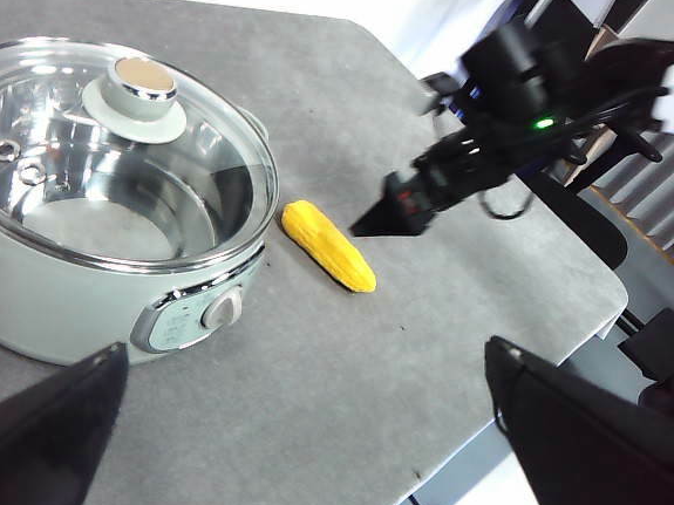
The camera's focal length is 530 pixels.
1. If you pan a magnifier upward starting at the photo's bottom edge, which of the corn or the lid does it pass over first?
The corn
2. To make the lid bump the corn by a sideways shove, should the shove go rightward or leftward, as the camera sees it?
Rightward
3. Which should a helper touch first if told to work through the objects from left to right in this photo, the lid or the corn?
The lid
